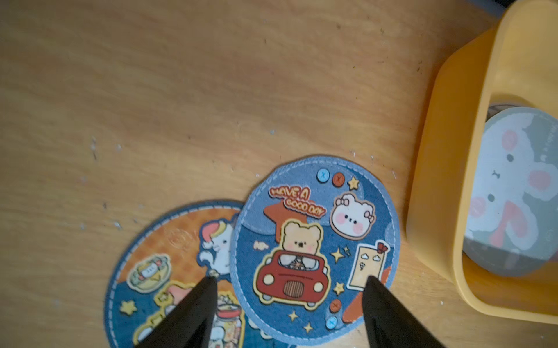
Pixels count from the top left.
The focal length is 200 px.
Are you pointing at the navy moon coaster near <316, 237> closely enough that the miss is under 1.3 inches? Reply YES or NO.
NO

